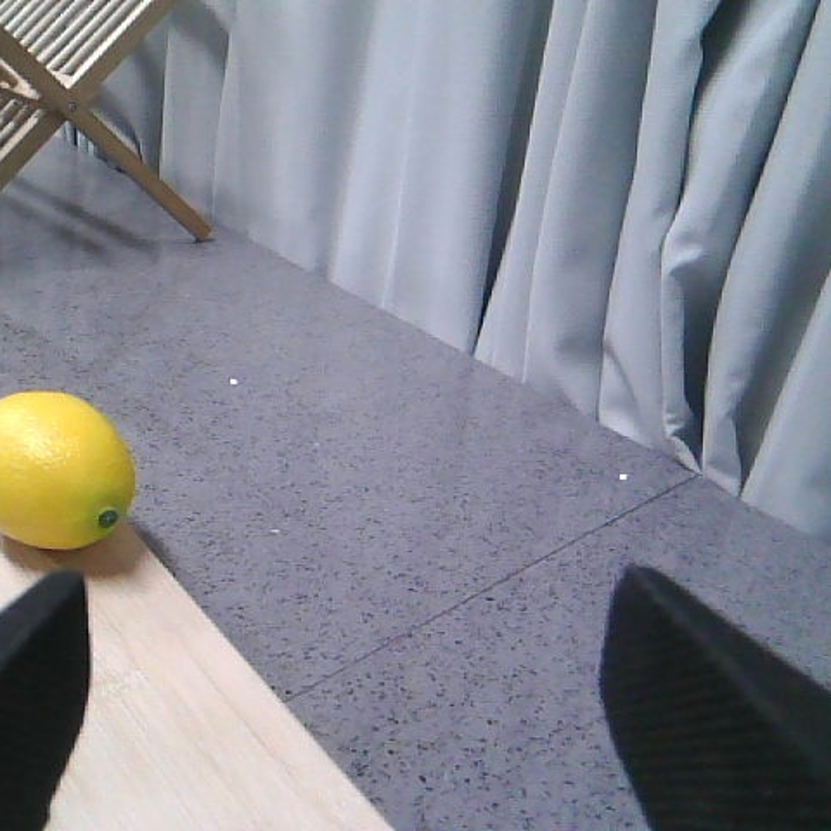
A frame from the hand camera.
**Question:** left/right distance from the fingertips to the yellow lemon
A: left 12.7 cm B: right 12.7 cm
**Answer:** A

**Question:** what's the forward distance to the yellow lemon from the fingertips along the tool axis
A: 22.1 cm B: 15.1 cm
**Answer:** A

